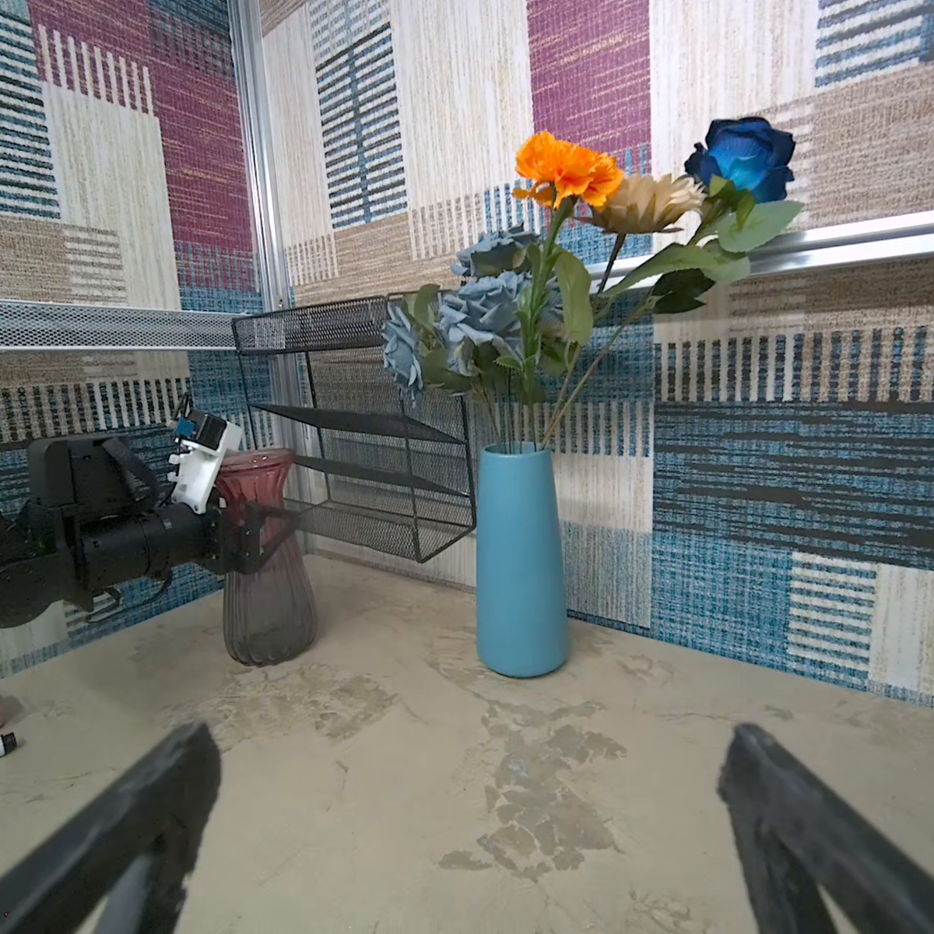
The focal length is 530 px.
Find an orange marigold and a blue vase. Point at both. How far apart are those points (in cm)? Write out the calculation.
Orange marigold: pixel (573, 170), depth ≈ 35.0 cm
Blue vase: pixel (521, 575), depth ≈ 51.4 cm
Difference across the image ≈ 28.6 cm
Depth difference = 51.4 − 35.0 = 16.4 cm
Distance = √(difference across the image² + depth difference²) = √(28.6² + 16.4²) = 33.0 cm
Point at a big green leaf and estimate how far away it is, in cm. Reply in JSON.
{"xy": [573, 274], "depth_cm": 43.8}
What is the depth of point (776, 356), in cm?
52.1
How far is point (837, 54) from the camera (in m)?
0.446
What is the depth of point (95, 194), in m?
0.704
